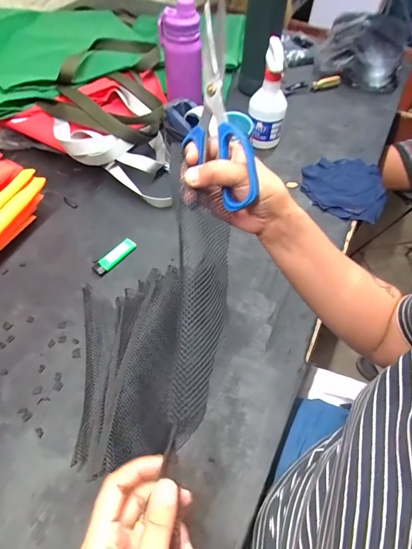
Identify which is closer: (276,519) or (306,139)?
(276,519)

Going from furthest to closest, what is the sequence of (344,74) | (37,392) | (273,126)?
(344,74), (273,126), (37,392)

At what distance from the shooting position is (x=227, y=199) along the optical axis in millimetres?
299

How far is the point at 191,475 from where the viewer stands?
0.367m

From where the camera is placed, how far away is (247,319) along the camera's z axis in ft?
1.567

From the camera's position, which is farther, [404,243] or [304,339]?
[404,243]

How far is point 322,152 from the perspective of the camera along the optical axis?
2.335 feet

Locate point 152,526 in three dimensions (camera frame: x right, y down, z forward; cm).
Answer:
(-3.6, 16.7, 21.3)

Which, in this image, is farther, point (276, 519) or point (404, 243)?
point (404, 243)

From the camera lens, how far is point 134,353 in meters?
0.405

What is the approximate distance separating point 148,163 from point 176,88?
218mm

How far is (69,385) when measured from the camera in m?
0.420

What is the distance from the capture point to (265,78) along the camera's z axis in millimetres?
638

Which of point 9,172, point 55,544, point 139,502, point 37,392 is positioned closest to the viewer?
point 139,502

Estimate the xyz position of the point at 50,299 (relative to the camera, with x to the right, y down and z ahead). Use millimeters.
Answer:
(-241, 38, 496)

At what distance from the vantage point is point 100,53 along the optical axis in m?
0.701

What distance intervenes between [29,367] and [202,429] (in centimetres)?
24.6

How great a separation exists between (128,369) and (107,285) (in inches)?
6.47

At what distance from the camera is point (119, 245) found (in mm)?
550

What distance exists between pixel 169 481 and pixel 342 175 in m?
0.626

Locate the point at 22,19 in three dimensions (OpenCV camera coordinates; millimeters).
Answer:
(-461, -641, 808)

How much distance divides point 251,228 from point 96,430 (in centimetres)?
27.2

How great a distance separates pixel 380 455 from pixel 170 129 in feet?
1.956
